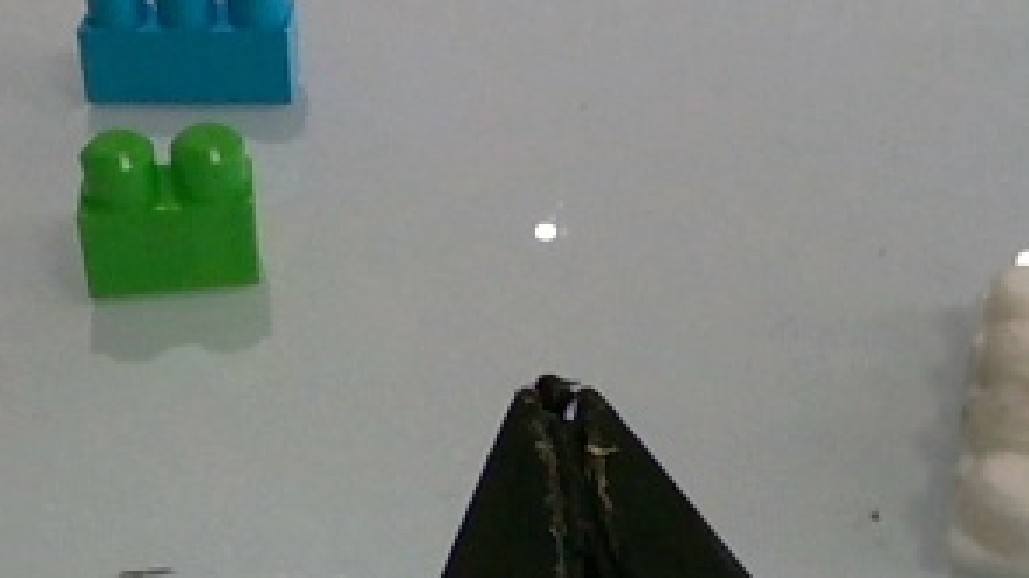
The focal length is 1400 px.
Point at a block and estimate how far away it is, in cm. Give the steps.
Position in the image: (173, 50)
Opposite edges: (78, 35), (295, 35)
Size in the image = 295 - 78 = 217 px
Physical size ~ 9.6 cm
Distance from the camera = focal length * physical size / size in the image = 1400 * 9.6 / 217 = 61.9 cm
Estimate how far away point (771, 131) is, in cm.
62.1
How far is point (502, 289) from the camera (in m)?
0.52
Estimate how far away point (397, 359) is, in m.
0.49
